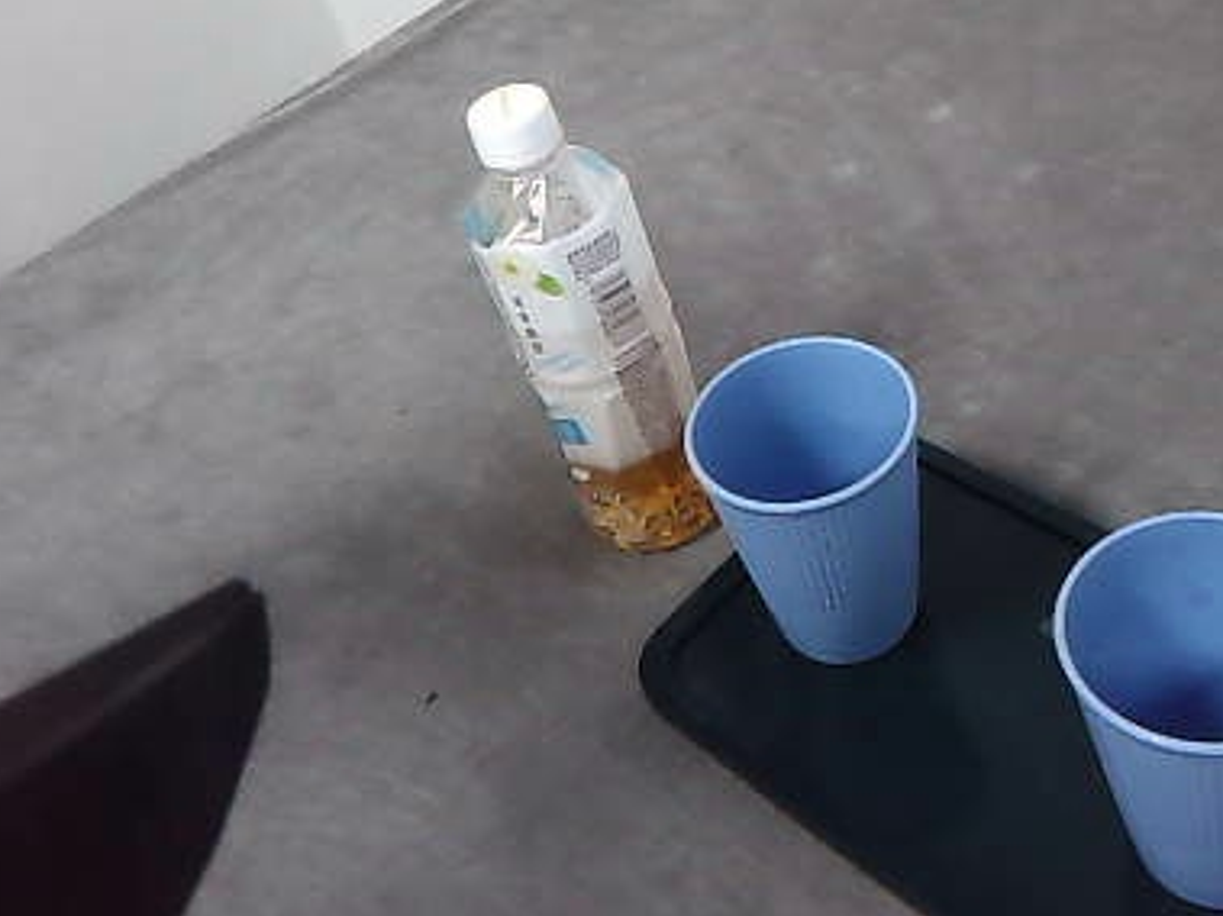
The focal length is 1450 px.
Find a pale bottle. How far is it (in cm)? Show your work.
Position in the image: (576, 327)
Endpoints: (512, 344), (667, 287)
Size in the image = √((667 - 512)² + (344 - 287)²) = 165 px
True size ≈ 6.2 cm
Depth = focal length · true size / size in the image = 1450 · 6.2 / 165 = 54.5 cm
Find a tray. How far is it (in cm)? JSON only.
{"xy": [969, 798], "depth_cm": 50.1}
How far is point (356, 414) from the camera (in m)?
0.717
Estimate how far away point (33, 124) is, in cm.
128.4
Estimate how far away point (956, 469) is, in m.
0.611
